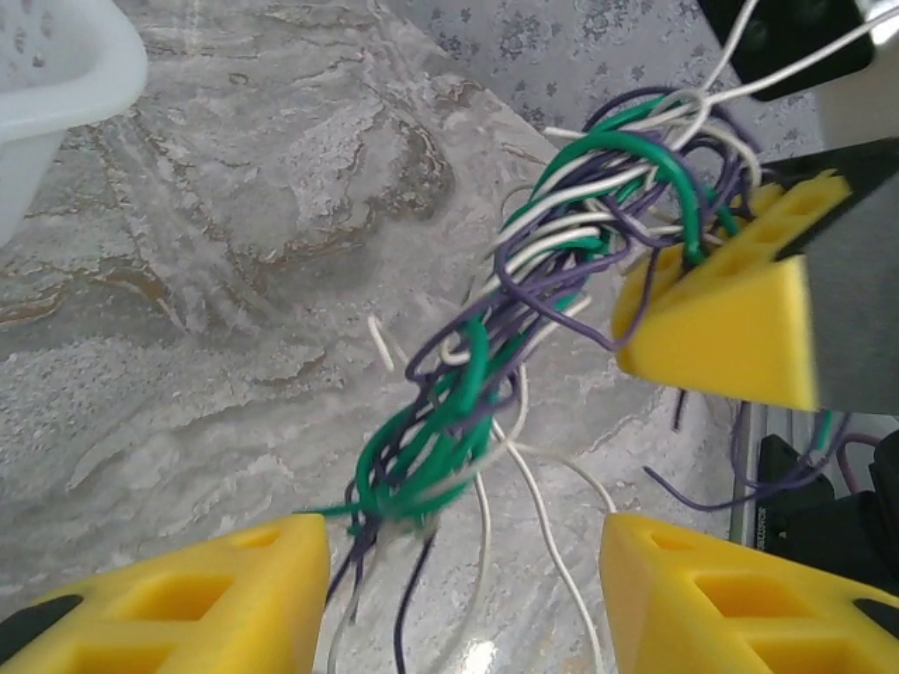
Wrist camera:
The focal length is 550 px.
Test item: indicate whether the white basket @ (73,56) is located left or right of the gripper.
left
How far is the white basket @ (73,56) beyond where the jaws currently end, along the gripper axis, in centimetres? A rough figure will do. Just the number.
13
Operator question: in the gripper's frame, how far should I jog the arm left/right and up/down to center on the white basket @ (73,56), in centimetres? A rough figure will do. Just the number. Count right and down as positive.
(-13, -8)
